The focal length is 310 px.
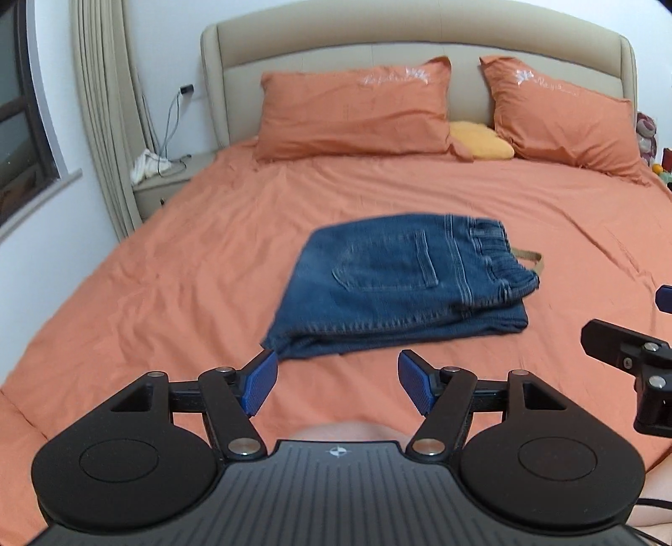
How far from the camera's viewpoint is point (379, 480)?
52mm

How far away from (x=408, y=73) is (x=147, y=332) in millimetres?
1047

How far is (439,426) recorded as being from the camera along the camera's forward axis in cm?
6.9

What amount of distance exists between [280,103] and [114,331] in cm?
92.0

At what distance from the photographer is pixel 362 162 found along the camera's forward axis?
89.1cm

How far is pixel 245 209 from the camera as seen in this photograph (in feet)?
2.337

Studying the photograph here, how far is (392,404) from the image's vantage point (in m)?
0.321

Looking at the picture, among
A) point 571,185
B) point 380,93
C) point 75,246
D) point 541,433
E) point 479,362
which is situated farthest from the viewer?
point 75,246

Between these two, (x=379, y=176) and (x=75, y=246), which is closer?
(x=379, y=176)

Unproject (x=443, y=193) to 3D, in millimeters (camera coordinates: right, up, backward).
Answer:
(245, 213, -690)

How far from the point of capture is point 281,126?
0.965 m

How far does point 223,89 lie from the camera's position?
1.173 metres

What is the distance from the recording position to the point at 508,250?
1.416 feet

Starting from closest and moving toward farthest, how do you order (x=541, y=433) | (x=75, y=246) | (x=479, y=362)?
(x=541, y=433) < (x=479, y=362) < (x=75, y=246)

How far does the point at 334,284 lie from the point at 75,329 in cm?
50.3

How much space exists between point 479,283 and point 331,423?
0.826 feet

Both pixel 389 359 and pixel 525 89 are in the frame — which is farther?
pixel 525 89

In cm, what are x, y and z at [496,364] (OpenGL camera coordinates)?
(19.2, -9.9, -34.3)

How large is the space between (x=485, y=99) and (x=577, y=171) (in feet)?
1.467

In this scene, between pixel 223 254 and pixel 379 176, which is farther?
pixel 379 176

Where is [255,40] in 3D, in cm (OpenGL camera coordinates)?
(-37.0, 106.5, -102.8)

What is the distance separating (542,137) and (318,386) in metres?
1.043

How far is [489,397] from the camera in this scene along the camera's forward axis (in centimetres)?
9.0
